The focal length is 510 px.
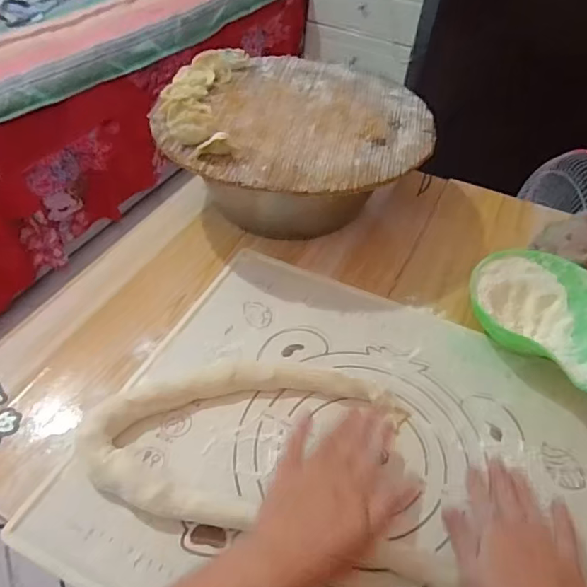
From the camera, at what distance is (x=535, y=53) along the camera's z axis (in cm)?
99.1

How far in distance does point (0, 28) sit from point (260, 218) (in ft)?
3.182

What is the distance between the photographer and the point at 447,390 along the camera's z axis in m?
0.530

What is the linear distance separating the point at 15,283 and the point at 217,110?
0.799 metres

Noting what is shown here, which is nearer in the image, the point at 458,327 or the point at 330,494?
the point at 330,494

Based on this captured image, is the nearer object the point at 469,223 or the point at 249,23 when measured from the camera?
the point at 469,223

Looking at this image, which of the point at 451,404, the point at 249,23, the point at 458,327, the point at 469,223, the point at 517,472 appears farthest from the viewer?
the point at 249,23

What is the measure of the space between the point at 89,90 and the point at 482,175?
0.937 m

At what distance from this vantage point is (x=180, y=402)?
49.4cm

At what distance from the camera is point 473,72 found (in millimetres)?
1067

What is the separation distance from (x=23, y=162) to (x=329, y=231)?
79.2 cm

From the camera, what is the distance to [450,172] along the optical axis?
3.814 ft

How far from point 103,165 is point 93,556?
1099 mm

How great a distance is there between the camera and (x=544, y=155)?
1.039m

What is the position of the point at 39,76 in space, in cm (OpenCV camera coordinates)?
(-53.4, -45.8, 107.3)

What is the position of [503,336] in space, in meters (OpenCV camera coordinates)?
(0.219, 0.045, 0.531)

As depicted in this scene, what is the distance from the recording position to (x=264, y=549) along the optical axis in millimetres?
334

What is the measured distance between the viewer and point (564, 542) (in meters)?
0.404

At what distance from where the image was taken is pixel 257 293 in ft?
2.011

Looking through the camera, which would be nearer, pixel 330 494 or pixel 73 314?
pixel 330 494

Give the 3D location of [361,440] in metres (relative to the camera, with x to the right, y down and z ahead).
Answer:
(0.057, 0.124, 0.430)

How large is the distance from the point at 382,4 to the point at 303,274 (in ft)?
5.402

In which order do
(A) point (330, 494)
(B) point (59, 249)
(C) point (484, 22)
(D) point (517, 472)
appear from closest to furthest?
(A) point (330, 494) < (D) point (517, 472) < (C) point (484, 22) < (B) point (59, 249)
